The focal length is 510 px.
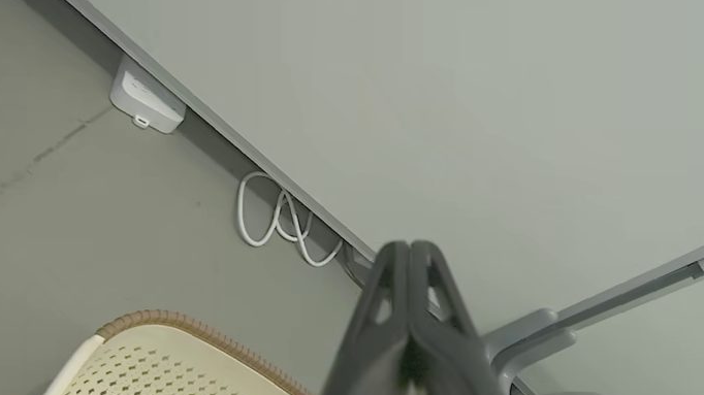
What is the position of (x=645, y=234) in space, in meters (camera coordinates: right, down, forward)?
(0.461, 0.057, 0.735)

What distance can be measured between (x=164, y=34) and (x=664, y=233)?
774 mm

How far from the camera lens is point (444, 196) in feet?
2.48

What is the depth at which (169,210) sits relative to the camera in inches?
27.41

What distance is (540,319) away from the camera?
877 millimetres

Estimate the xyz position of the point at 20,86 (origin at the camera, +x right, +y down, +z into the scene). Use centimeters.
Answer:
(-38.7, -13.0, 63.9)

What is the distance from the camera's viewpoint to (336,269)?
0.89m

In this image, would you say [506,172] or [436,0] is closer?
[436,0]

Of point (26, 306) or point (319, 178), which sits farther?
point (319, 178)

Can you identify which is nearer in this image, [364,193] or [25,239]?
[25,239]

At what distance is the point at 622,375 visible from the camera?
3.068 ft

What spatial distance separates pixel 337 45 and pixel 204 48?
0.17 meters

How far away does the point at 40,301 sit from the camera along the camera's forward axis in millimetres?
522

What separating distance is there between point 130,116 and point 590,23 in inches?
24.27

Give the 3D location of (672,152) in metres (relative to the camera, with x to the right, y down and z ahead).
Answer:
(0.445, -0.065, 0.649)

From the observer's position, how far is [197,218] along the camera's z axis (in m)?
0.72

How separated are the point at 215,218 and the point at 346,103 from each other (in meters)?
0.25

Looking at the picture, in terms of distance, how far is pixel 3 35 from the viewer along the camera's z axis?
661 millimetres

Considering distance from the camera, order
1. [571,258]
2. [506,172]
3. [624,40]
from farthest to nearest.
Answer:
[571,258]
[506,172]
[624,40]

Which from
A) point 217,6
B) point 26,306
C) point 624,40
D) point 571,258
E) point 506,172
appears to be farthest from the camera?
point 571,258

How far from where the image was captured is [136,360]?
1.499 feet

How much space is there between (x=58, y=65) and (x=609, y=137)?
2.408 ft

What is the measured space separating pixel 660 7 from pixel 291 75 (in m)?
0.46
